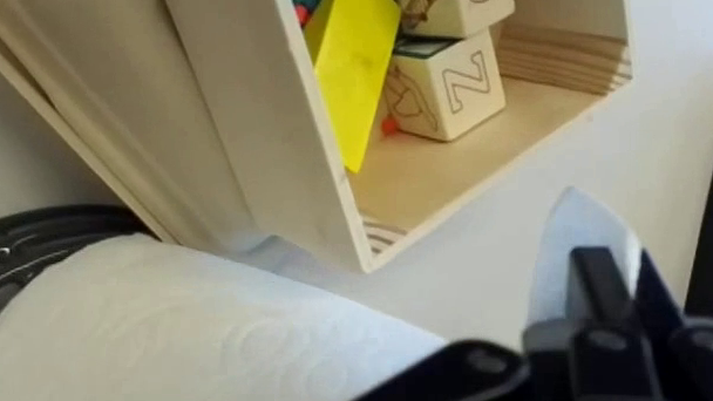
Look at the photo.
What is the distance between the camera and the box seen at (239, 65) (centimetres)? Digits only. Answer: 24
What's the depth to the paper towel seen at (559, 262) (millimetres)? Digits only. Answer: 167
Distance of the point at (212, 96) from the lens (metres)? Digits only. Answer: 0.27
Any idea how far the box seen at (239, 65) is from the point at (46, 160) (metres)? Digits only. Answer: 0.11
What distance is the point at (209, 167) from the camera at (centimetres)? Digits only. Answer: 29
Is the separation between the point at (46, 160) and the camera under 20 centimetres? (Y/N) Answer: N.
